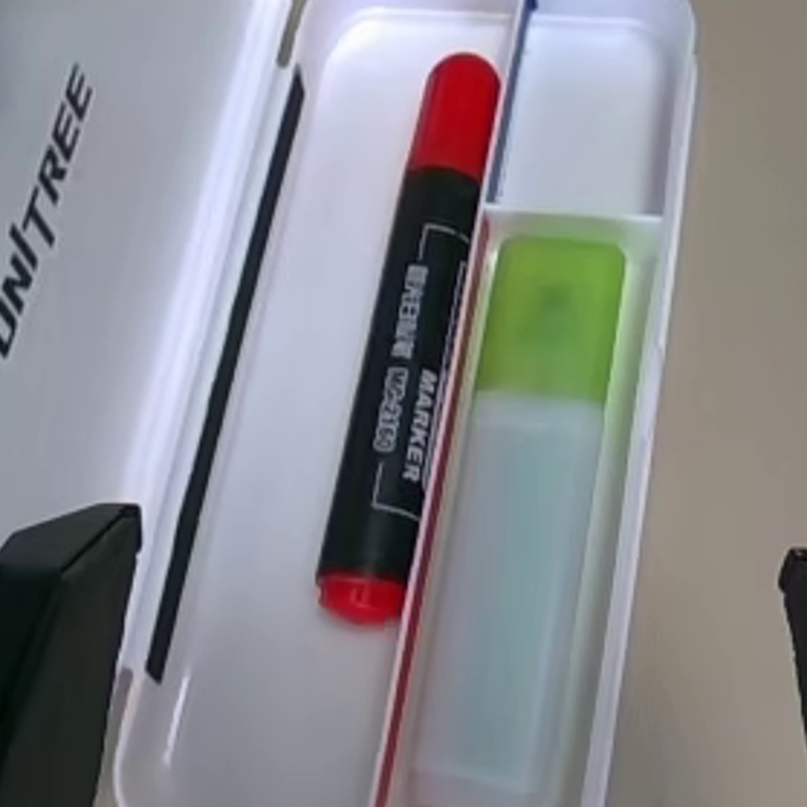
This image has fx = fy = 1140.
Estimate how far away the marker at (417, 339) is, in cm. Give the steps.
Physical size ≈ 1.6 cm
Opposite edges: (373, 330), (449, 346)
Size in pixels = √((449 − 373)² + (346 − 330)²) = 78 px
Distance = focal length × physical size ÷ size in pixels = 1140 × 1.6 ÷ 78 = 23.4 cm
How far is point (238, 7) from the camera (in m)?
0.24
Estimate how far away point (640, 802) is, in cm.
20.5
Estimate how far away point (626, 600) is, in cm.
21.4
